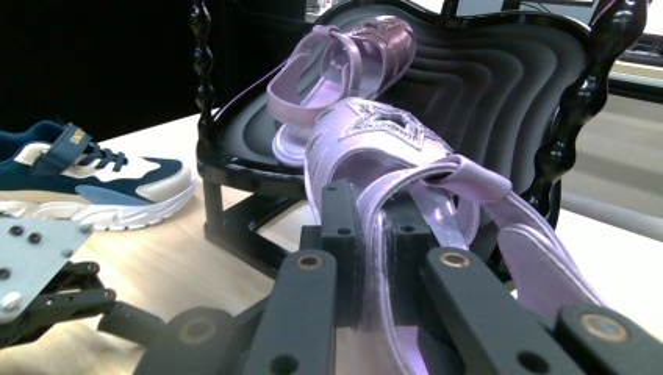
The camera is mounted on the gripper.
Estimate depth: the lilac sandal at 376,157. Answer in cm. Roughly is fine. Answer "NOT_FOUND" if you can't see it.
~12 centimetres

How far is the surface at 505,28 from the surface at 216,157? Answer in cm. Roughly is fine.
~30 centimetres

For my depth test, please say which of the surface at 119,78 and the surface at 585,157 is the farther object.
the surface at 585,157

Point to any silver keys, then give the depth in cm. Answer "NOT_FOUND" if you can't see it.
NOT_FOUND

